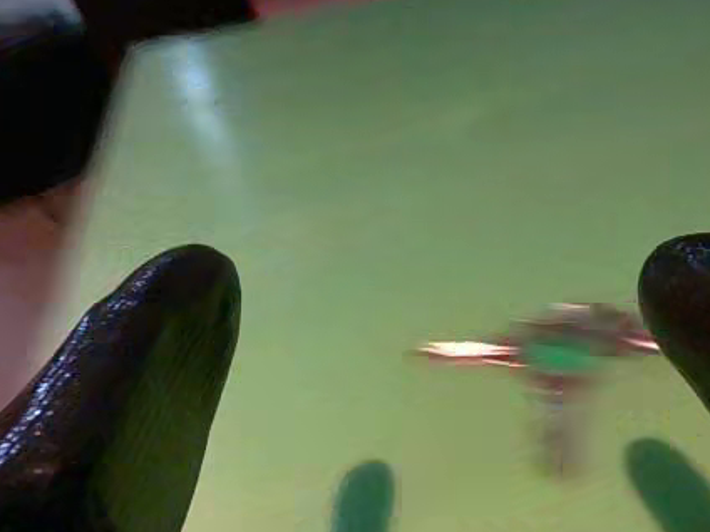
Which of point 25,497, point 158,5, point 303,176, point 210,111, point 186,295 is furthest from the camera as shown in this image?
point 158,5

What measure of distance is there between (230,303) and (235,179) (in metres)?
0.250

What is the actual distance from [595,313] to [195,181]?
0.214 m

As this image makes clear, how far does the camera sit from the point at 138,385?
7.2 centimetres

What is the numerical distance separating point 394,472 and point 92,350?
0.132 m

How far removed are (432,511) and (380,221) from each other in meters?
0.138

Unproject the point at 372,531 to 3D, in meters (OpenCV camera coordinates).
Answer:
(0.005, 0.068, 0.179)

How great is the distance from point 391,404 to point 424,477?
28 mm

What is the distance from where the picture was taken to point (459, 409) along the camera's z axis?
7.99 inches

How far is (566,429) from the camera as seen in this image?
18.9 cm

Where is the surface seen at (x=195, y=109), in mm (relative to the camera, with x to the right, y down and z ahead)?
(-100, -99, 429)

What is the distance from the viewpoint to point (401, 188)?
309 millimetres

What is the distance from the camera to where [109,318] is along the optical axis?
7.9 centimetres

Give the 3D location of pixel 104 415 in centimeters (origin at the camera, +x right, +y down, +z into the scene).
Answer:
(-2.4, 1.4, 6.7)

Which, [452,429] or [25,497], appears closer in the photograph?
[25,497]

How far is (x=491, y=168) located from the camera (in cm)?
30.8

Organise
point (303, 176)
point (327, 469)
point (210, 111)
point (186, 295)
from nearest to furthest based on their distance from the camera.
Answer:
1. point (186, 295)
2. point (327, 469)
3. point (303, 176)
4. point (210, 111)

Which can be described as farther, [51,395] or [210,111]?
[210,111]

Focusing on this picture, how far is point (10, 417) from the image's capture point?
6.7 centimetres

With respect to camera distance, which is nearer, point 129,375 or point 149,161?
point 129,375

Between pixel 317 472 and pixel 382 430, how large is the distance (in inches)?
0.87

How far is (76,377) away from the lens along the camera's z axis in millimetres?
70

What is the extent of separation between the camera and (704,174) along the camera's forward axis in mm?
274
